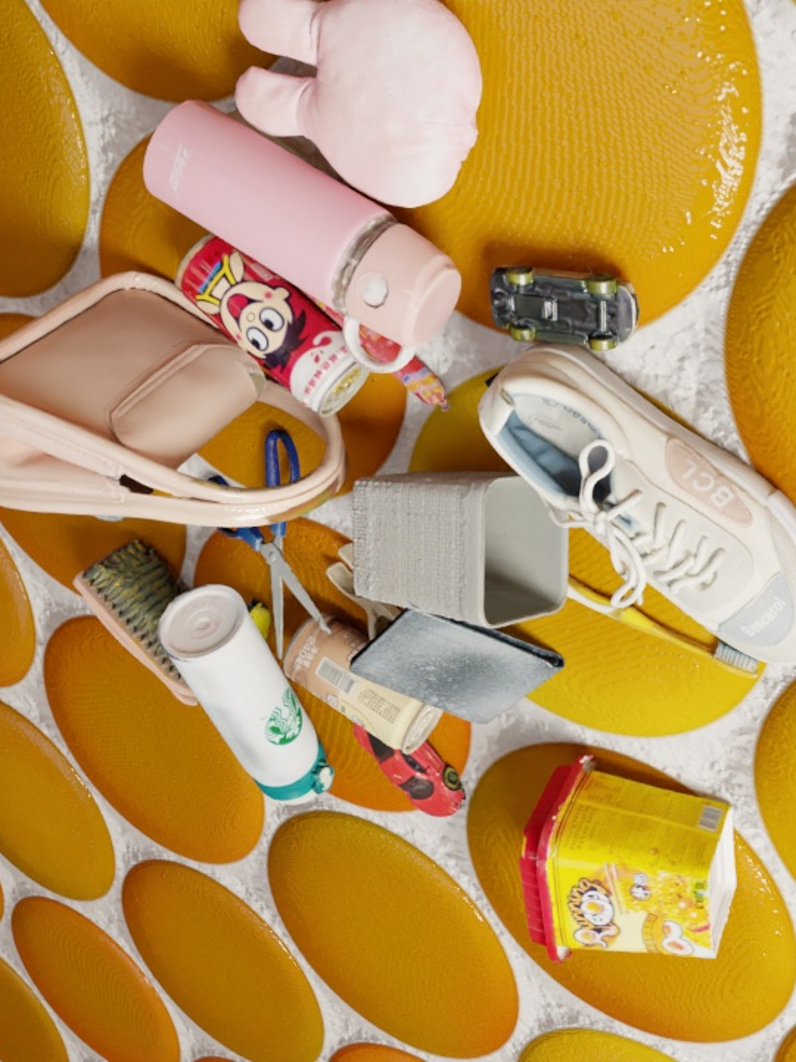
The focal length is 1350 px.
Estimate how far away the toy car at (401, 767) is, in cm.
104.6
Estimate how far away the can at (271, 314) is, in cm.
88.8
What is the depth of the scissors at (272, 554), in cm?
99.1
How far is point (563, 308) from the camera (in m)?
0.749
